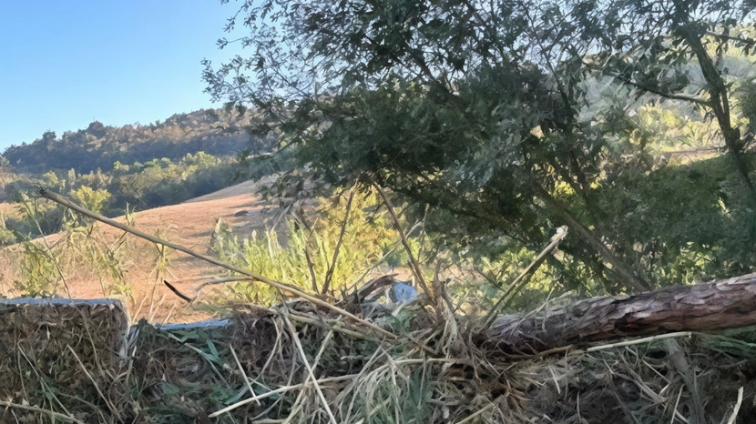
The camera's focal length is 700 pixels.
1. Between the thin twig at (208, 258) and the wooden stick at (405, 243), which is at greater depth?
The wooden stick is further away.
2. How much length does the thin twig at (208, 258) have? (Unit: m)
My estimate is 1.271 m.
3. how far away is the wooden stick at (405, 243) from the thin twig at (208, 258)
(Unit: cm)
That's roughly 89.7 cm.
